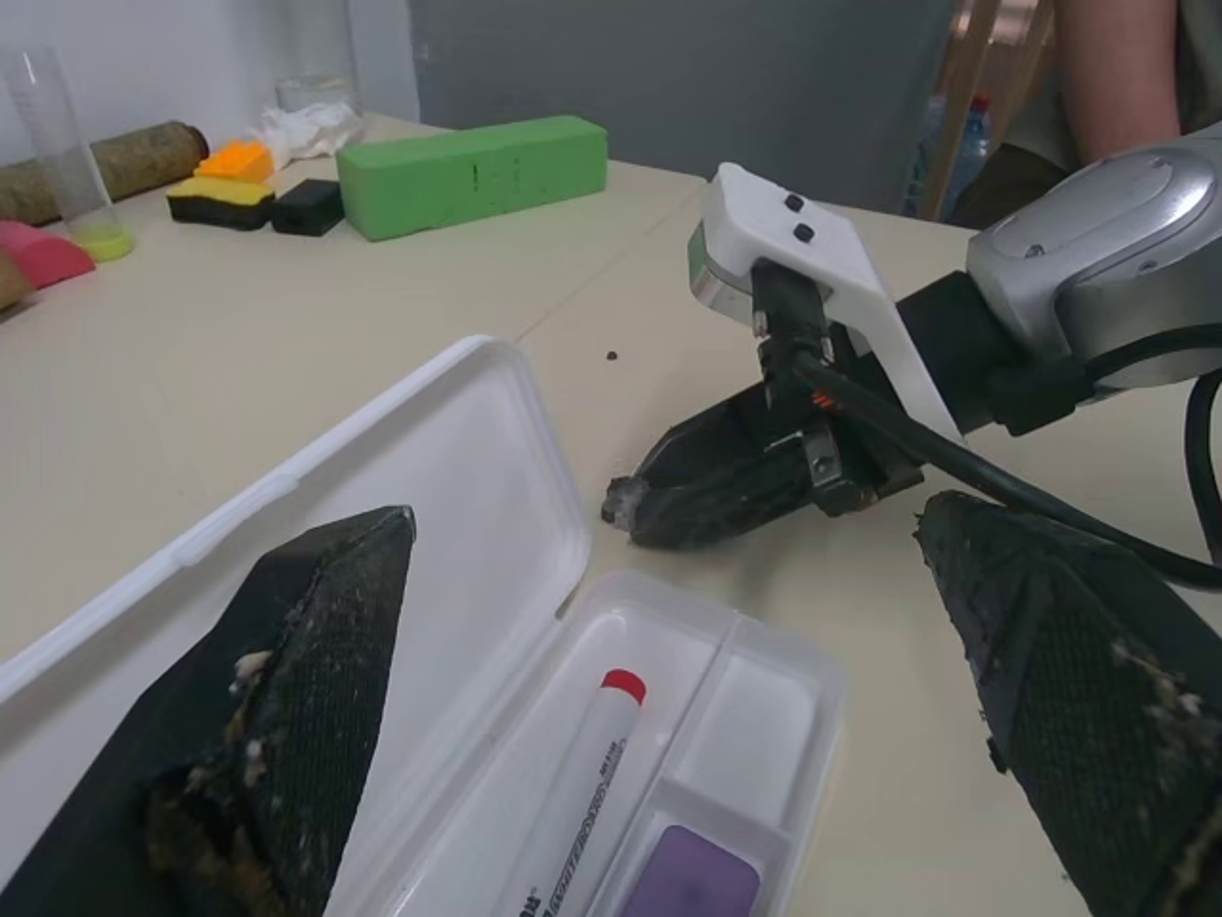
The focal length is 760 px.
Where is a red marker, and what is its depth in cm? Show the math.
Position in the image: (571, 801)
Endpoints: (553, 789), (599, 809)
Apparent size = √((599 − 553)² + (809 − 789)²) = 50 px
True size ≈ 1.4 cm
Distance from the camera = focal length × true size / apparent size = 760 × 1.4 / 50 = 21.3 cm
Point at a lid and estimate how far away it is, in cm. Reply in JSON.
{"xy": [478, 478], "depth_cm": 21.7}
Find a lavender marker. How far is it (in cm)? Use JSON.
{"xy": [680, 883], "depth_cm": 17.8}
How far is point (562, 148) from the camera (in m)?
0.576
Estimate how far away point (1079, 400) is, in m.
0.212
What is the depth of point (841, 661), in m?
0.252
